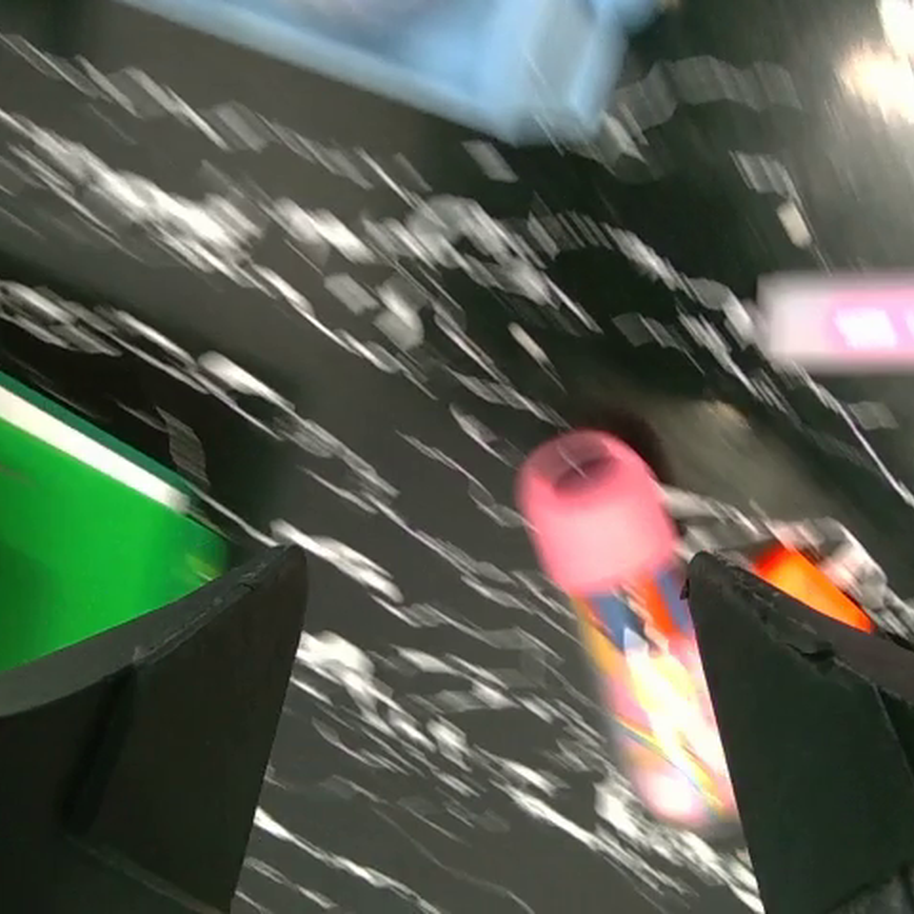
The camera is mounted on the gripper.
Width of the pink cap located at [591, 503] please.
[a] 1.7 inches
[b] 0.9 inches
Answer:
[a] 1.7 inches
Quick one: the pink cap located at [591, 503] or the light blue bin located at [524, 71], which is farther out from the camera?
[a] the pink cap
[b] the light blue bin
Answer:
[a] the pink cap
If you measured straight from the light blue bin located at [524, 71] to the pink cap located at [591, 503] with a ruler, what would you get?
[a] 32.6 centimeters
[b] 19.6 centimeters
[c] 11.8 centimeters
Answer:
[c] 11.8 centimeters
